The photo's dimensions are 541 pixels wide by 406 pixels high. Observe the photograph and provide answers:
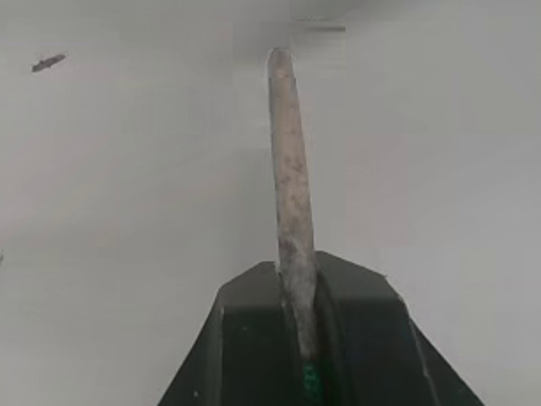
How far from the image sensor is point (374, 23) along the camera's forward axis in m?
0.15

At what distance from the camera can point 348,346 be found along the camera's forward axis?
7.0 cm

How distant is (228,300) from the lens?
0.08 m

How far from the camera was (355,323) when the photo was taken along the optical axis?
0.07 m

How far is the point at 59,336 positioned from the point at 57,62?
0.06 meters

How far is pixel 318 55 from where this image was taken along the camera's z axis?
145 mm

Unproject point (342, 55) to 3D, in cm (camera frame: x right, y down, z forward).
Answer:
(1.5, -3.0, 14.5)

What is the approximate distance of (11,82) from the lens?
147 mm

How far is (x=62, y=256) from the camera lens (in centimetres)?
12.6

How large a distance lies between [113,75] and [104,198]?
0.098 feet

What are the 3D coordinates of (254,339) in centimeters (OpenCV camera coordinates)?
(-0.2, 1.4, 7.1)

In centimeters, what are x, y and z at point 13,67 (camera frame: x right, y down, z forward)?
(-5.6, -2.9, 14.9)

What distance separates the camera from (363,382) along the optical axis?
0.07 m

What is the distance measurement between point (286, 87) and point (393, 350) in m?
0.06

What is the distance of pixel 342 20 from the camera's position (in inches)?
5.88
